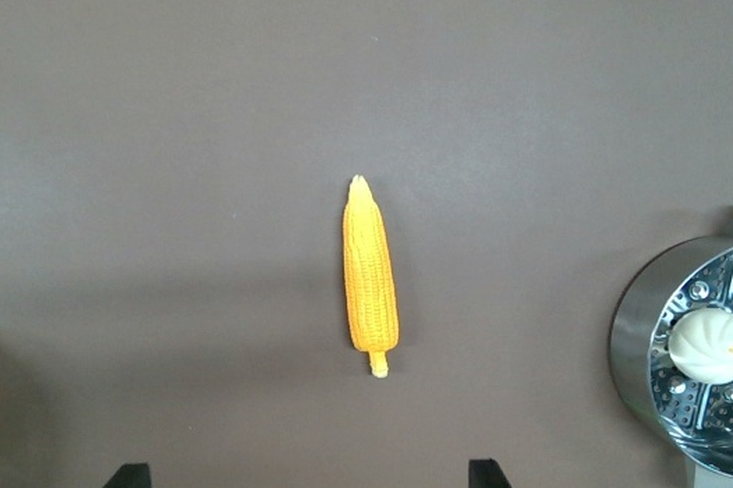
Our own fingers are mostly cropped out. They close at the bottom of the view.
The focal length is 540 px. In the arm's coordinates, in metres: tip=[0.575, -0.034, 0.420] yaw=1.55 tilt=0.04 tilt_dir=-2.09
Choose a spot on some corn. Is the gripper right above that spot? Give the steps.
Corn: at (369, 278)
Where the gripper would land: (345, 291)
Offset right in the image ≈ 0.025 m
Offset up in the image ≈ 0.016 m
Image right, in the arm's axes = (cos(yaw), sin(yaw)) = (cos(1.55), sin(1.55)) = (0.021, 1.000)
Image up, in the arm's axes = (-sin(yaw), cos(yaw)) = (-1.000, 0.021)
Move = offset right × image right + offset up × image up = 0.025 × (0.021, 1.000) + 0.016 × (-1.000, 0.021) = (-0.015, 0.025) m
New position = tip + move = (0.575, -0.034) + (-0.015, 0.025) = (0.560, -0.009) m
Distance to move = √((-0.015)² + 0.025²) = 0.029 m
Lined up (within 0.02 m)? 0.029 ≥ 0.02, so no
